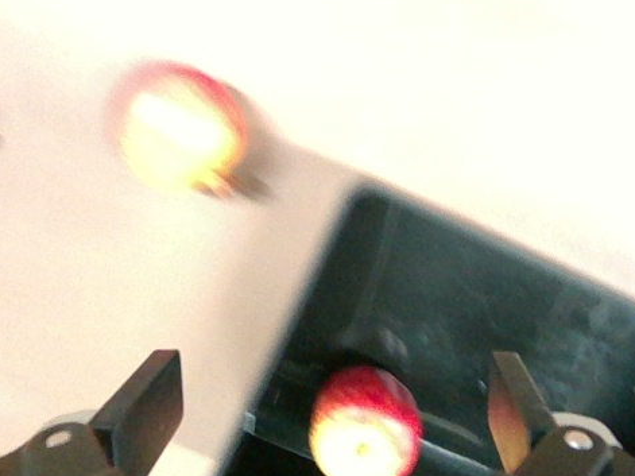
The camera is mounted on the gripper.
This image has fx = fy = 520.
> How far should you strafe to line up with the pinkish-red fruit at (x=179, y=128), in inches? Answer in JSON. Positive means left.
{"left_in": 3.8}
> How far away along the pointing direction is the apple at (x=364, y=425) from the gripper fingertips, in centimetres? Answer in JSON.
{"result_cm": 15.2}
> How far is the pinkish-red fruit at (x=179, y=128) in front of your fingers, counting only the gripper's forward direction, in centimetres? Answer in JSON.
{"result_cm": 13.9}
